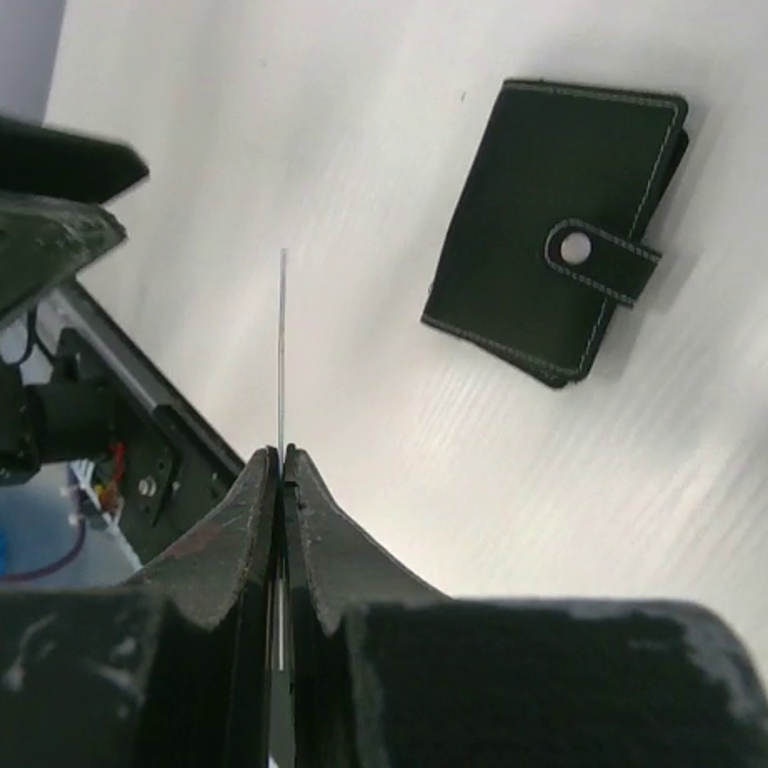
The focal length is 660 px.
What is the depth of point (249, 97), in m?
0.394
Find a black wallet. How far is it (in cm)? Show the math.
Location: (542, 255)
Endpoints: (509, 361), (611, 89)
Span in pixels = √((611 - 509)² + (361 - 89)²) = 290 px
Real span ≈ 10.5 cm
Depth = focal length × real span / span in pixels = 660 × 10.5 / 290 = 23.9 cm
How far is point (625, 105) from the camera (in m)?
0.228
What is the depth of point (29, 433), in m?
0.443
